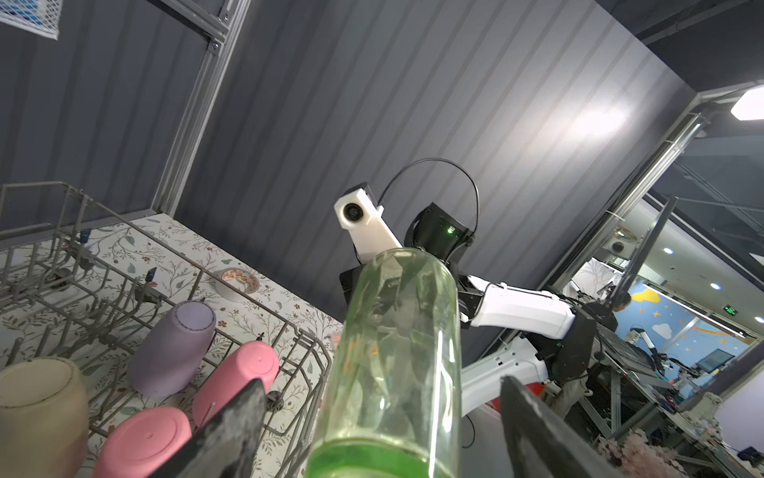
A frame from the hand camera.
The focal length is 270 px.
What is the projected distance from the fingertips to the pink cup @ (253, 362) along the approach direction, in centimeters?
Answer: 18.4
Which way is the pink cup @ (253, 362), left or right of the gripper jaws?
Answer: left
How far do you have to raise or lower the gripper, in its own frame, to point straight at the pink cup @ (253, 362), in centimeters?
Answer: 20.1 down
